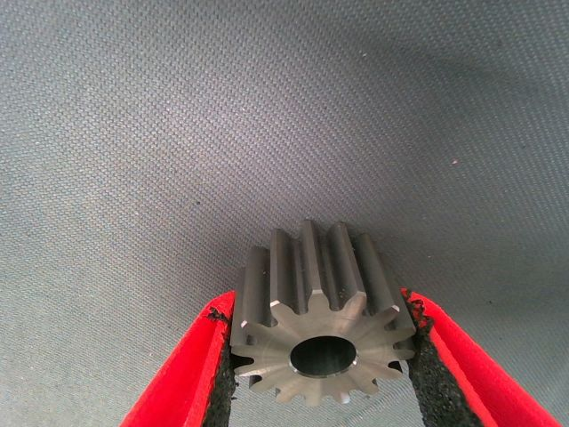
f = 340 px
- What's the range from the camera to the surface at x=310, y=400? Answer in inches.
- In camera coordinates, the surface at x=310, y=400 has a depth of 3.4in.
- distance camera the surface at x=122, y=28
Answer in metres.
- Along the camera's viewing axis, the surface at x=122, y=28 is 0.066m out.
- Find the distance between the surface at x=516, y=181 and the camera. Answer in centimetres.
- The surface at x=516, y=181 is at a depth of 8.9cm.
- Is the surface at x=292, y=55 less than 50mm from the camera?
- no
